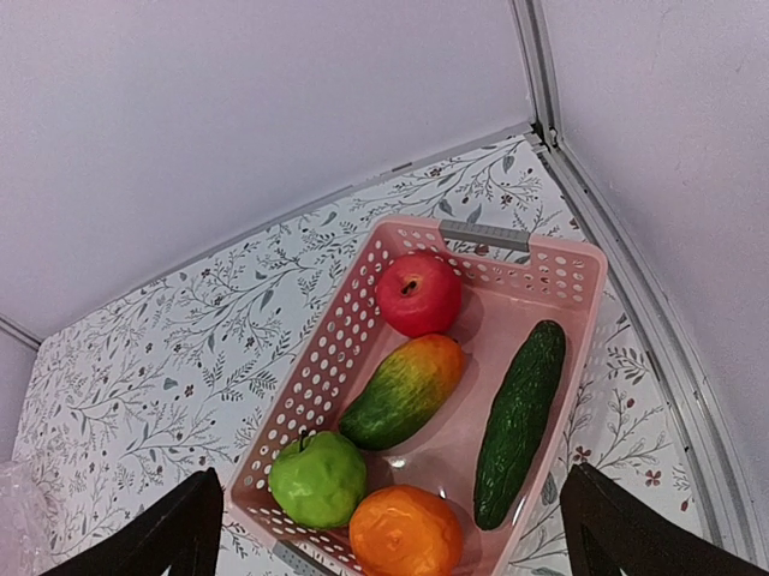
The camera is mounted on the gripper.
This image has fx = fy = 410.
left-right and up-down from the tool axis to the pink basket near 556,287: 14 centimetres right, 5 centimetres down.
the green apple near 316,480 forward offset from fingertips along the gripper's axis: 12 centimetres.
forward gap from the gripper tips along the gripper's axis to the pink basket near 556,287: 23 centimetres.
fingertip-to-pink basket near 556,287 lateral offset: 14 centimetres right.
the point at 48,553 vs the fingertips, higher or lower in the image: Lower.
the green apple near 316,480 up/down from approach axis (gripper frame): 15 centimetres down.
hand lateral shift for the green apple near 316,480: 5 centimetres left.
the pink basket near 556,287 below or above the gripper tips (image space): Above.
